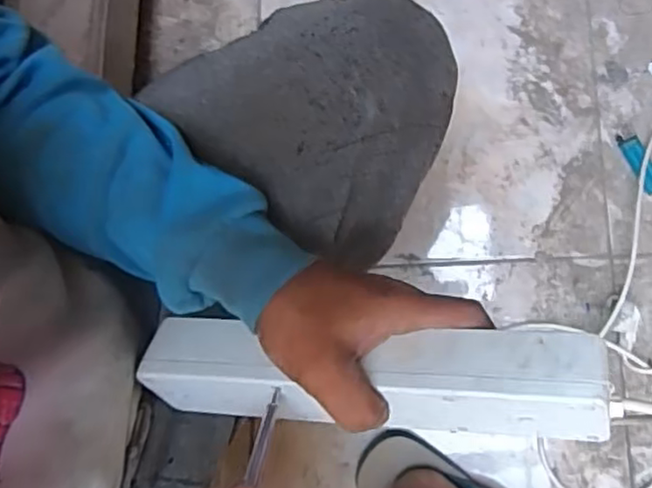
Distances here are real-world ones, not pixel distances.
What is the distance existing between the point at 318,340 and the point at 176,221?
101mm

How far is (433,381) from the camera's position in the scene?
338 mm

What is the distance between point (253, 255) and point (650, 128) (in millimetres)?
526

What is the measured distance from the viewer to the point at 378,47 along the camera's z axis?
14.01 inches

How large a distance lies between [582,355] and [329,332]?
0.130 metres

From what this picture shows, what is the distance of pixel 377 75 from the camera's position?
35.6cm

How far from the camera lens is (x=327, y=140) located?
0.375 metres

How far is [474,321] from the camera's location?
34.9 cm

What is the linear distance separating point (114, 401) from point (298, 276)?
0.399 feet

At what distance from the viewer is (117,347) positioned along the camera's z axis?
0.402m

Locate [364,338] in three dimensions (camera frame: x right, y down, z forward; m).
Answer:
(0.022, 0.048, 0.347)

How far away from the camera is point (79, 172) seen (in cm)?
38.1

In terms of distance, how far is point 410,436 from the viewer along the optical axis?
69.5 centimetres

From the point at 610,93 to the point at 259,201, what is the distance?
1.619ft

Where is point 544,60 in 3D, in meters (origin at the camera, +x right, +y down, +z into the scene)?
(0.256, -0.216, 0.698)

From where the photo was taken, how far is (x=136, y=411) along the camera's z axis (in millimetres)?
419

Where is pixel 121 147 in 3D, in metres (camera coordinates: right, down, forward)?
(-0.111, -0.057, 0.387)

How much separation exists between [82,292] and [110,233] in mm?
43
